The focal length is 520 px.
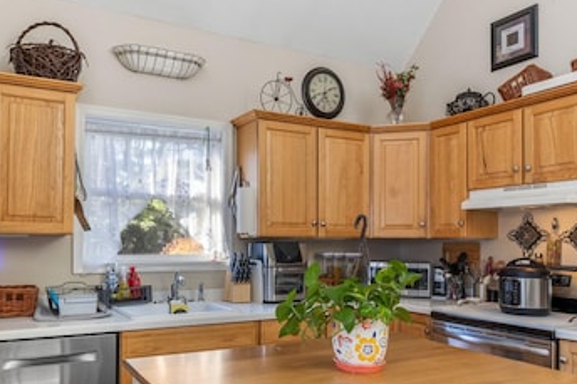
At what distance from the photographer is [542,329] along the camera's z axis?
264cm

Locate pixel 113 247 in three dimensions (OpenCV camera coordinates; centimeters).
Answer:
(-113, 36, 323)

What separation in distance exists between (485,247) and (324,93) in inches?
65.3

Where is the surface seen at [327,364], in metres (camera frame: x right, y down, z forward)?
(0.12, 0.56, 1.62)

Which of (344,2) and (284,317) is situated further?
(344,2)

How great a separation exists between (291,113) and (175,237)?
1.29 m

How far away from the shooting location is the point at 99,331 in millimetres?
2441

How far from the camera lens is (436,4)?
4.34m

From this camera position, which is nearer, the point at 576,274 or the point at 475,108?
the point at 576,274

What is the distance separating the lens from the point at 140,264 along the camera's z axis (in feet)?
10.7

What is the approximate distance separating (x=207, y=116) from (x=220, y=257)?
3.25ft

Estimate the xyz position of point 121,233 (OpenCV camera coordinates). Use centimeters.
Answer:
(-109, 28, 327)

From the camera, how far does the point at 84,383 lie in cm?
238

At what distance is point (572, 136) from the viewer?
117 inches

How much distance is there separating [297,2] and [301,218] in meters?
1.56

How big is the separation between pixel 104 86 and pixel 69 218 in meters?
0.98

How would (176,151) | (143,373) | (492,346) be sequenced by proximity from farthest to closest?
(176,151)
(492,346)
(143,373)

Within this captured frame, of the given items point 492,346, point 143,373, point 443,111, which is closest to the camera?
point 143,373

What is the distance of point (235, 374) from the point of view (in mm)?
1457

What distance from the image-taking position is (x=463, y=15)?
413cm

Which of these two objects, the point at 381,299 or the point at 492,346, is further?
the point at 492,346

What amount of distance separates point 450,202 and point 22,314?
2779 millimetres

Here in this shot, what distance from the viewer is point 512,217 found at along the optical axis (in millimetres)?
3619
